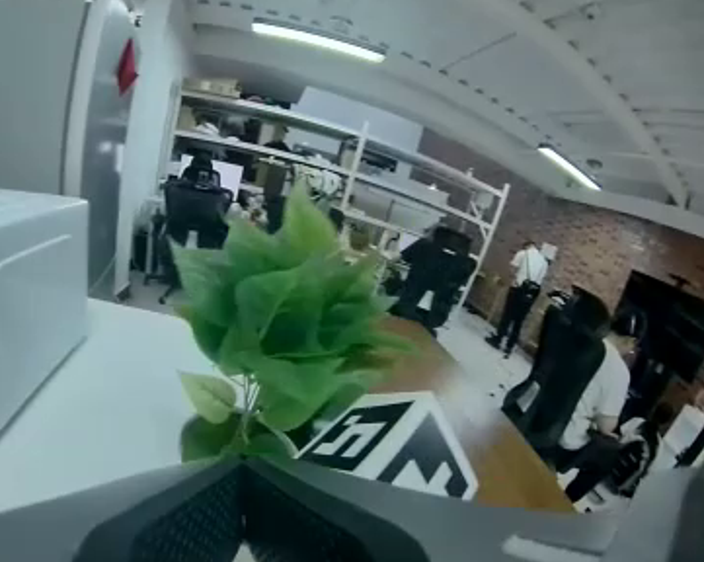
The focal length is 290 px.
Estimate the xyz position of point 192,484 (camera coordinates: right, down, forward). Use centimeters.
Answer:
(-4.1, 5.8, 6.2)

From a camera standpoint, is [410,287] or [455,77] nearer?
[410,287]

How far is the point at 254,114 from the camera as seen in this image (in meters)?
2.958

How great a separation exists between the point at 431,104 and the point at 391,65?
0.736m

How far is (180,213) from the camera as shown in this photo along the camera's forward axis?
187.1cm

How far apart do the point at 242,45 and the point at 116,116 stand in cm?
305.4

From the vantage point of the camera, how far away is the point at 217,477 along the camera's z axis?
0.071 meters

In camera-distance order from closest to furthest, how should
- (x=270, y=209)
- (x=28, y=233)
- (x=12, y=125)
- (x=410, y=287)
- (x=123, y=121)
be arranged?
(x=28, y=233) < (x=12, y=125) < (x=123, y=121) < (x=270, y=209) < (x=410, y=287)

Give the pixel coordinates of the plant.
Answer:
(283, 309)

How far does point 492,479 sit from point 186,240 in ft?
7.428

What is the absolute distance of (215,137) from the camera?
9.043ft

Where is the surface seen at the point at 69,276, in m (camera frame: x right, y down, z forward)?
(-0.390, -0.019, 0.289)

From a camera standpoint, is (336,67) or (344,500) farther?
(336,67)

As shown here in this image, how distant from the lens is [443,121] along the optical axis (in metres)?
3.893

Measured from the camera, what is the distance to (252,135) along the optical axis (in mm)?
3153

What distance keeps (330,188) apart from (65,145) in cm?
152.4

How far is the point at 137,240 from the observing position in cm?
223.0

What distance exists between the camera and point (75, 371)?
0.296 m
